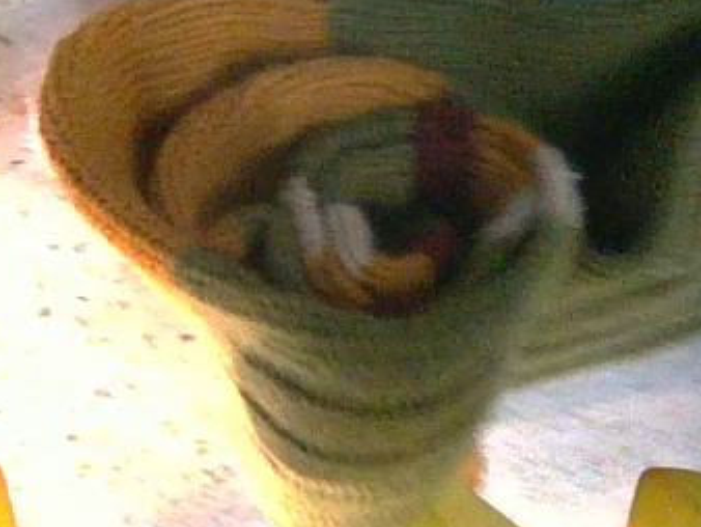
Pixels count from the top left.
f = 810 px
Please compare the spot at (164,17) and the spot at (631,34) and say which is nearer to the camera.
the spot at (164,17)
Tell me the distance between the camera and the spot at (419,312).
about 0.095 meters
How far does the camera sit from the spot at (61,204)?
about 0.113 meters
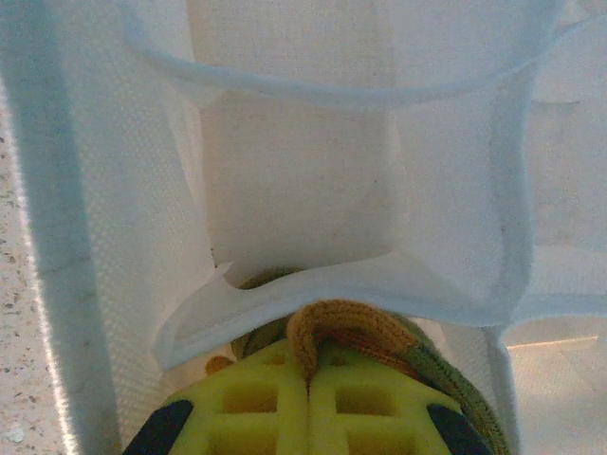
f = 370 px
Tell me the distance between the camera and the spot at (17,264).
about 0.151 meters
How far does the camera sit from the spot at (398,352)?
about 0.078 meters
